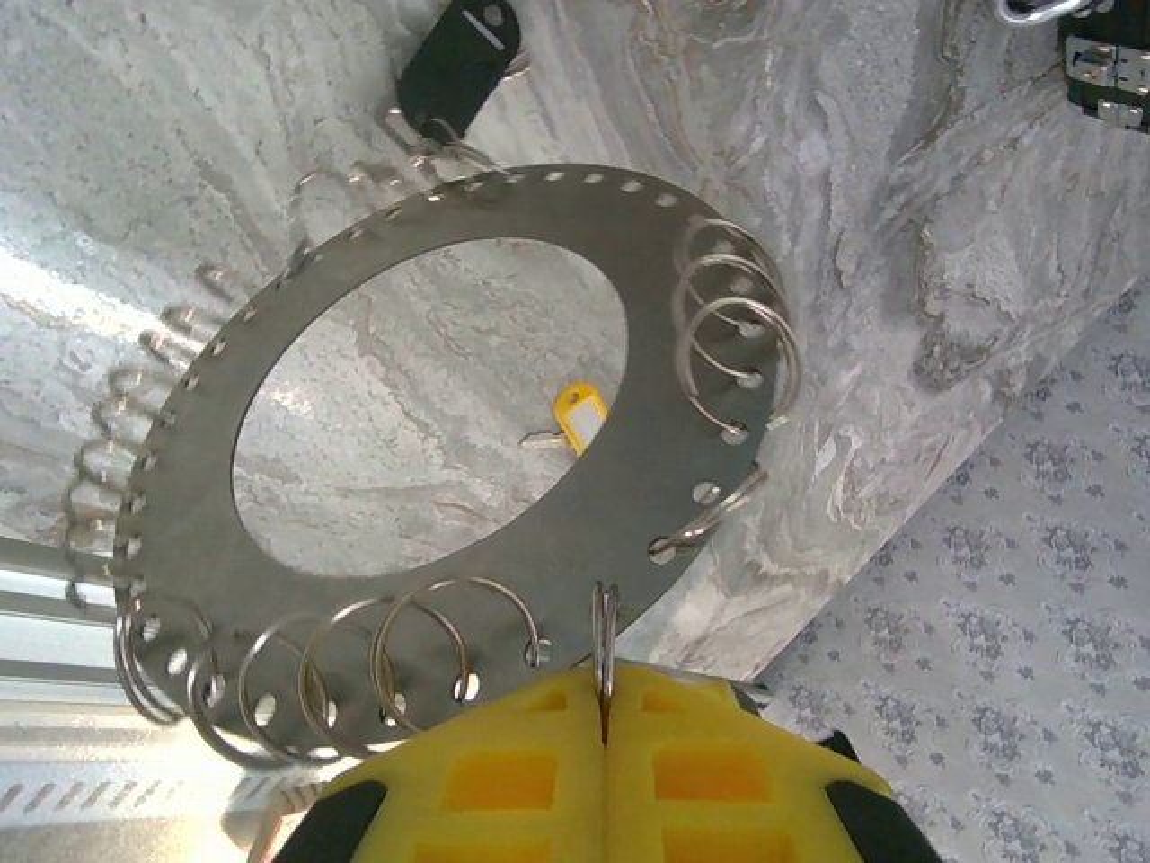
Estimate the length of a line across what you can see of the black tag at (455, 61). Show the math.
True size: about 2.3 cm
Endpoints: (425, 39), (492, 89)
Size in pixels = sqrt((492 - 425)^2 + (89 - 39)^2) = 84 px
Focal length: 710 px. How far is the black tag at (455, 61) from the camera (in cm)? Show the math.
Depth = focal length * true size / size in pixels = 710 * 2.3 / 84 = 19.4 cm
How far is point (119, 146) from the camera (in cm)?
17.5
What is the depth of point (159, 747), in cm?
30.4
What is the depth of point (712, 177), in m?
0.29
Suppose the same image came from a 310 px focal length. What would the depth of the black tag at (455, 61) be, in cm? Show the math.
Depth = focal length * true size / size in pixels = 310 * 2.3 / 84 = 8.5 cm
